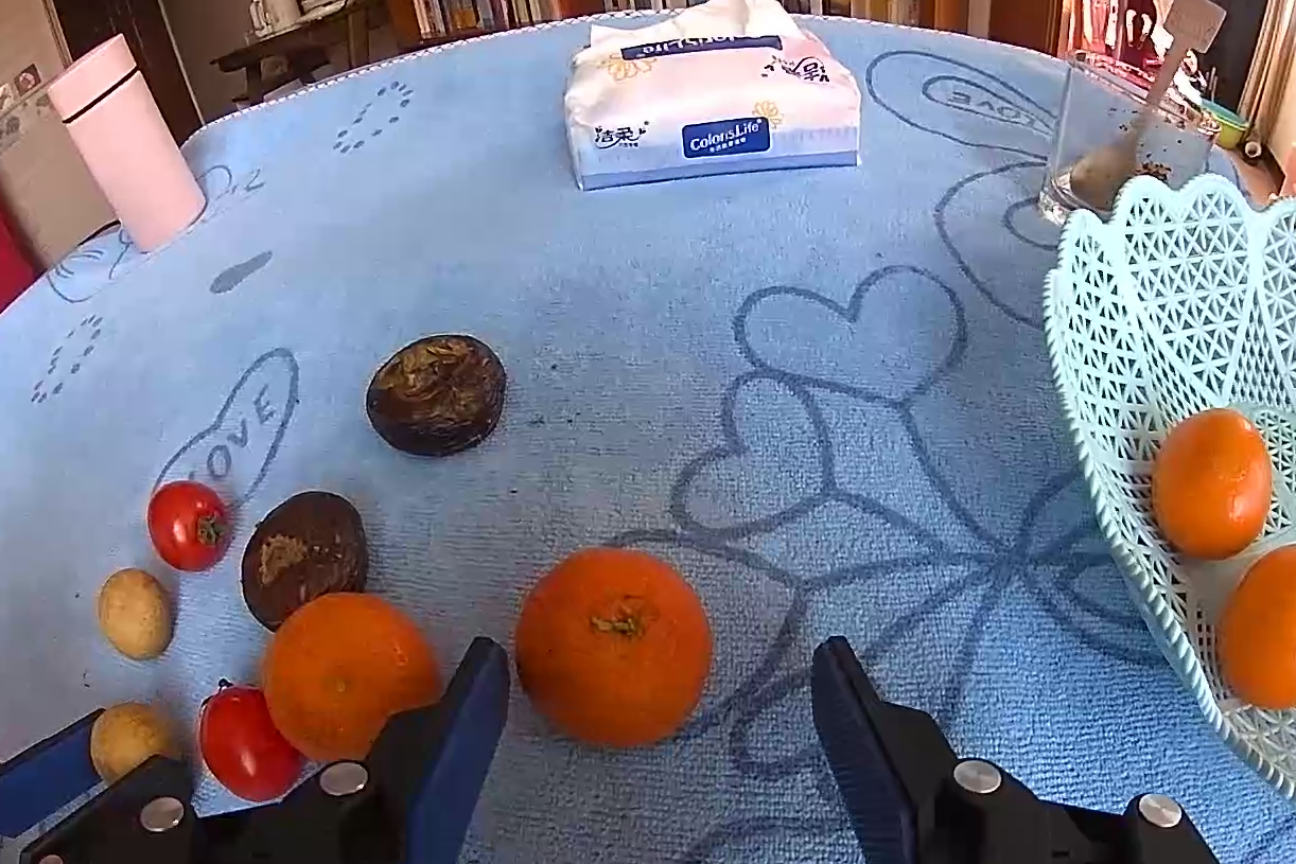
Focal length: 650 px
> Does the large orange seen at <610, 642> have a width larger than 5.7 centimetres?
Nope
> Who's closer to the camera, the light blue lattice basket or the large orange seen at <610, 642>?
The nearer one is the large orange.
